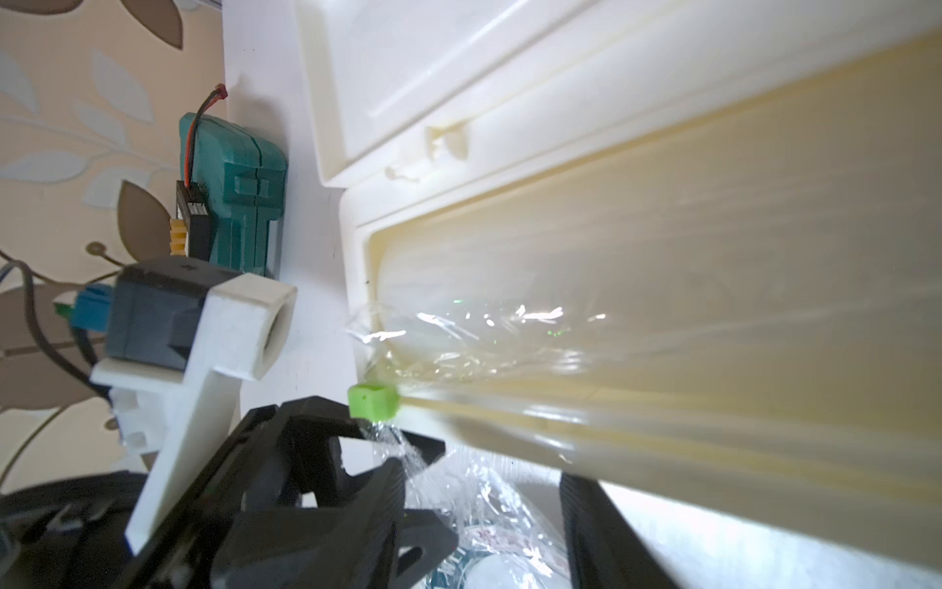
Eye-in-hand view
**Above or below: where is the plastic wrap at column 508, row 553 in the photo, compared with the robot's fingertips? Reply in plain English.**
In the photo, the plastic wrap at column 508, row 553 is below the robot's fingertips.

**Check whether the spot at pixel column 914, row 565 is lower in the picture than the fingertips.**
Yes.

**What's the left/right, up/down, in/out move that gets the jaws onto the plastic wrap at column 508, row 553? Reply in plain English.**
Looks like 1.8 cm to the right, 12.0 cm down and 4.2 cm forward.

